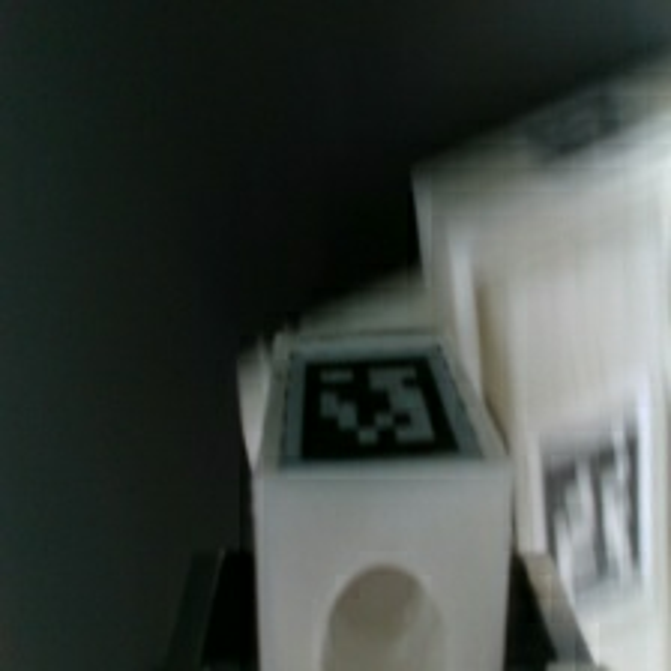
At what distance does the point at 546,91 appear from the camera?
11.8cm

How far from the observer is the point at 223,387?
12.5 centimetres

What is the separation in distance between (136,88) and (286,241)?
40 mm

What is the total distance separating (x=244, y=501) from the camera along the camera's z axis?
0.430 feet

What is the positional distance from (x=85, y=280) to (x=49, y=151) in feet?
0.061

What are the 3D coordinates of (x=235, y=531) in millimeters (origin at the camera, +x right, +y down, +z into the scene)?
(-29, 32, 133)

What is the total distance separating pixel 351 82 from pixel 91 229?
0.219 feet

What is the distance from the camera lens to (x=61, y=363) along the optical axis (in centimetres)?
12.1

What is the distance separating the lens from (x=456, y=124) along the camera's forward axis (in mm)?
118

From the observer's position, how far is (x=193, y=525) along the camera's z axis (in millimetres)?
131

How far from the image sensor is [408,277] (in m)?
0.123

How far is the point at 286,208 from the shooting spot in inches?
4.66

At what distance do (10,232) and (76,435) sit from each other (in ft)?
0.106

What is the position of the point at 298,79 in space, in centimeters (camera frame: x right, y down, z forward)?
(-1.0, -3.4, 11.3)

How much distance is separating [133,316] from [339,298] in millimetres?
53

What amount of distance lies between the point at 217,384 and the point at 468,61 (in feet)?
0.258

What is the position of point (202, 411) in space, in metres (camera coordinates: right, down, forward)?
(-0.037, 0.012, 0.126)

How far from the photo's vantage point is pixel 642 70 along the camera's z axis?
0.119 meters
